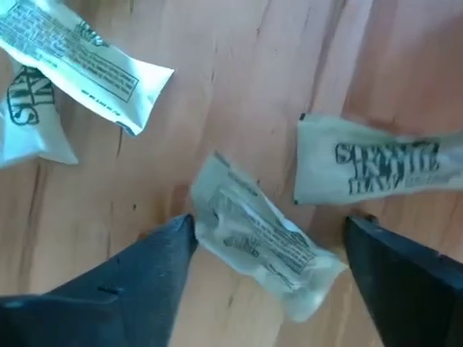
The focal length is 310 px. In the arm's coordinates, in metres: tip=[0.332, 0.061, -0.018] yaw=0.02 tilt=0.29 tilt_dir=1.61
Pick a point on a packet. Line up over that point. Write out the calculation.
Packet: pixel (246, 231)
Where the gripper would land: (272, 227)
Gap right in the picture ≈ -0.009 m
Gap up in the picture ≈ 0.000 m
Picture right, in the arm's axes = (cos(yaw), sin(yaw)) = (cos(0.02), sin(0.02)) = (1.000, 0.020)
Picture up, in the arm's axes = (-sin(yaw), cos(yaw)) = (-0.020, 1.000)
Move = gap right · picture right + gap up · picture up = -0.009 · (1.000, 0.020) + 0.000 · (-0.020, 1.000) = (-0.009, 0.000) m
New position = tip + move = (0.332, 0.061) + (-0.009, 0.000) = (0.323, 0.061) m
Length of the move = √((-0.009)² + 0.000²) = 0.009 m
Lined up already (within 0.02 m)? 0.009 < 0.02, so yes
